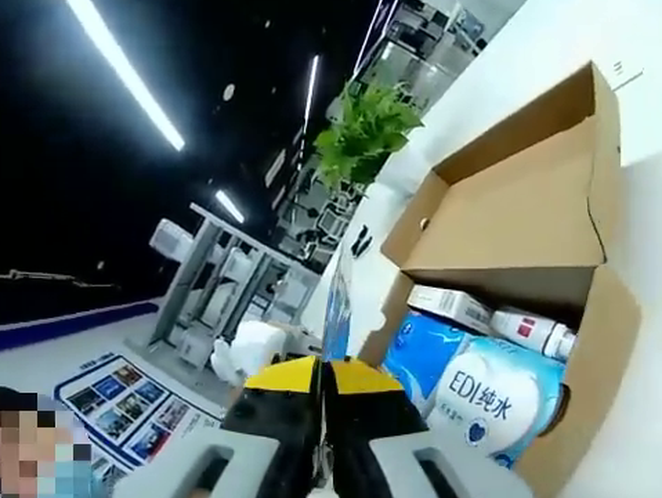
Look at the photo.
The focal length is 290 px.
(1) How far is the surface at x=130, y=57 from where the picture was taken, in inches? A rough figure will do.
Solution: 57 in.
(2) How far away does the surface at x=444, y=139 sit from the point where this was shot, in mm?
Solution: 692 mm.
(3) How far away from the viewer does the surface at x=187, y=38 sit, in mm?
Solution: 1842 mm.
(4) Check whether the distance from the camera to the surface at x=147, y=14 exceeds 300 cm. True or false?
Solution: False.
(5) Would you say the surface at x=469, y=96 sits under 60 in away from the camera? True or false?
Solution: True.
